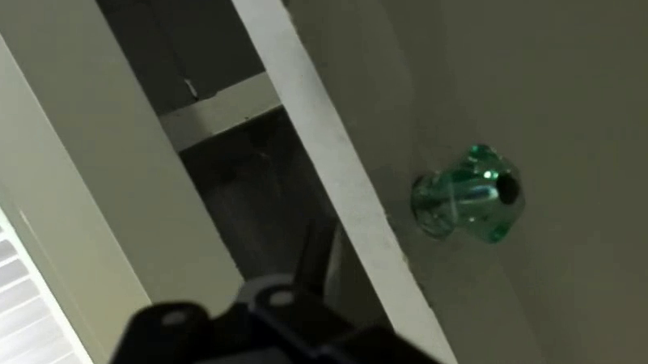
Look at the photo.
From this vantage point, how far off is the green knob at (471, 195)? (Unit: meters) In this image, the depth of the green knob at (471, 195) is roughly 0.171 m.
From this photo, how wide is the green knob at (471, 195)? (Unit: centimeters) A gripper closing on the green knob at (471, 195) needs an opening of about 3.4 cm.
